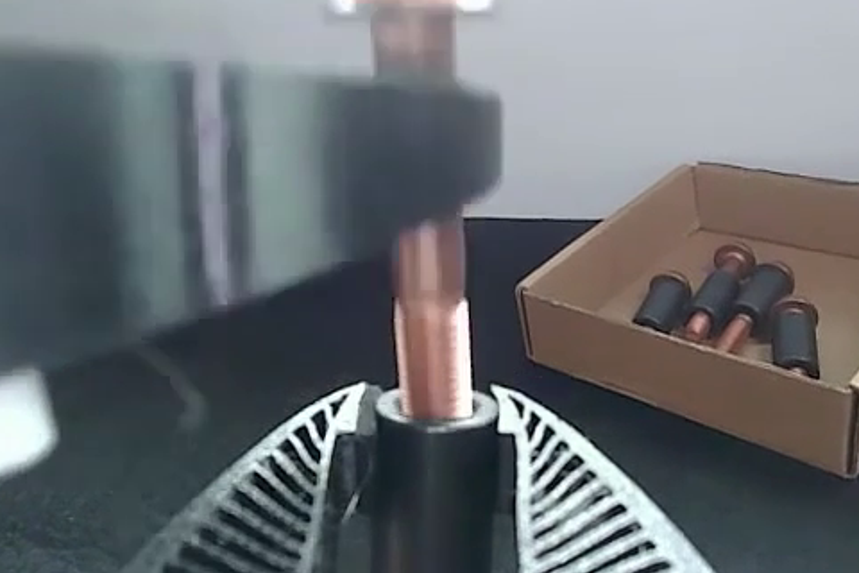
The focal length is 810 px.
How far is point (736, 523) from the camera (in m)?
0.29
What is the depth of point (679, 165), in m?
0.47
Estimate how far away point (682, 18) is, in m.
0.44
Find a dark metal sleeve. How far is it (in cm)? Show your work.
Location: (433, 468)
Edges: (372, 519), (491, 525)
Apparent size = √((491 − 372)² + (525 − 519)²) = 119 px
Actual size ≈ 1.9 cm
Depth = focal length × actual size ÷ apparent size = 810 × 1.9 ÷ 119 = 12.9 cm
